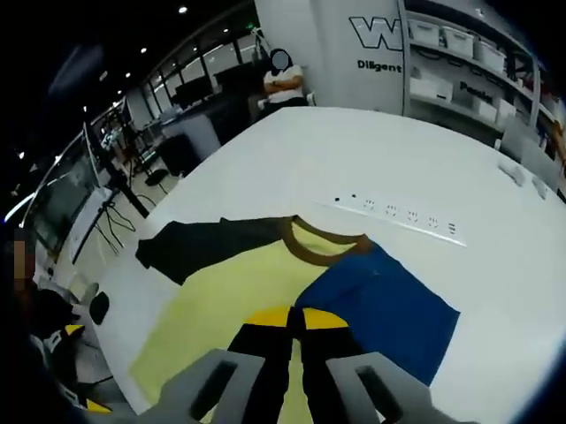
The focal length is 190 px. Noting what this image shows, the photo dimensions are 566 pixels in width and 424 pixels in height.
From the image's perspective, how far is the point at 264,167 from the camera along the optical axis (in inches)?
17.95

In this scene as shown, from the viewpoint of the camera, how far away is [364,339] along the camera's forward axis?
17.4 centimetres

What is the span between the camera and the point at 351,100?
192.2 centimetres

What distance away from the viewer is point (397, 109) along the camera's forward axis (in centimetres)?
172.0

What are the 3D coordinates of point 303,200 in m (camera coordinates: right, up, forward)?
(0.020, 0.038, 0.350)

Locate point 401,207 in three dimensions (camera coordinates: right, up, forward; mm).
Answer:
(199, 26, 299)

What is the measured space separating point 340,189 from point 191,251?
12.26 inches

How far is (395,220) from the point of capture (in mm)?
284

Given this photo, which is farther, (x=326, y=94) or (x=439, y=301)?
(x=326, y=94)

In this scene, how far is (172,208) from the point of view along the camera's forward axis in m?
0.427

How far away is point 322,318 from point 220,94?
130.28 inches

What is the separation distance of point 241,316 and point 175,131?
8.467 feet

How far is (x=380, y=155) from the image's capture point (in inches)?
16.43

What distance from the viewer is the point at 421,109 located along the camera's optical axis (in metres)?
1.443

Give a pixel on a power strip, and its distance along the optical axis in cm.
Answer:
(398, 215), 28.9 cm

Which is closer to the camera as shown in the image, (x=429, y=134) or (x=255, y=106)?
(x=429, y=134)

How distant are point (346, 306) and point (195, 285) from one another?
0.749 ft

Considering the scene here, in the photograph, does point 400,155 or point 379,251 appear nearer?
point 379,251
